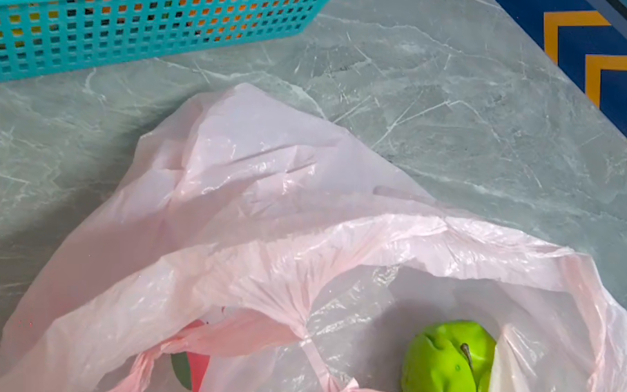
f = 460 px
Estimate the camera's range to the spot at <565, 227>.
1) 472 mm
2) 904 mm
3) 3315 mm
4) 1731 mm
1)

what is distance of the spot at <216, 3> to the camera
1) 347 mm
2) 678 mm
1)

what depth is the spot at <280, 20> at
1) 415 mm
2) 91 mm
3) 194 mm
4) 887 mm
1)

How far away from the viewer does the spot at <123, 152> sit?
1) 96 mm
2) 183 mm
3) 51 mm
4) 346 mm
4)

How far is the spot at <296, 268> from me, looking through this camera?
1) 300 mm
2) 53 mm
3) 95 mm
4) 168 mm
4)

